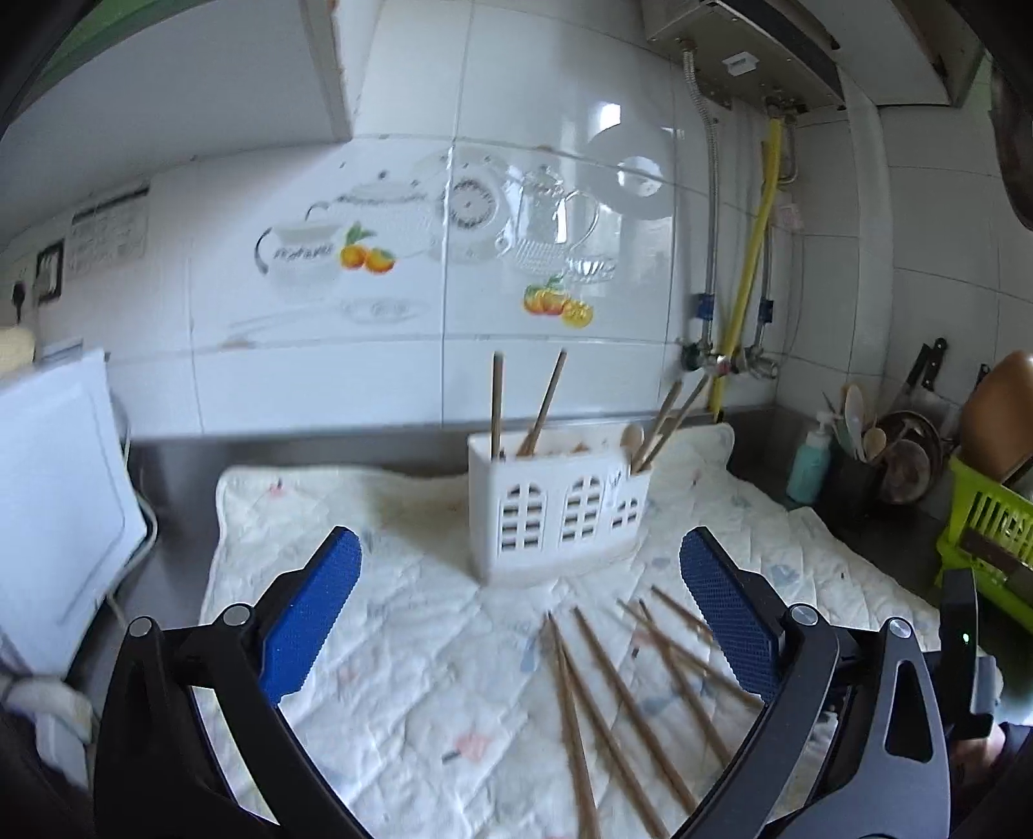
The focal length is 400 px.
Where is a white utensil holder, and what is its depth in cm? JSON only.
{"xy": [557, 511], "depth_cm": 36.5}
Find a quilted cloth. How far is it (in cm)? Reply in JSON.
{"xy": [425, 709], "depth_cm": 22.8}
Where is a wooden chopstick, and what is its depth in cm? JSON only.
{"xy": [614, 679], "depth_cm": 26.1}
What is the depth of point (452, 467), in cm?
49.7
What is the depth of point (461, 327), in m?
0.472
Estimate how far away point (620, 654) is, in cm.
29.2
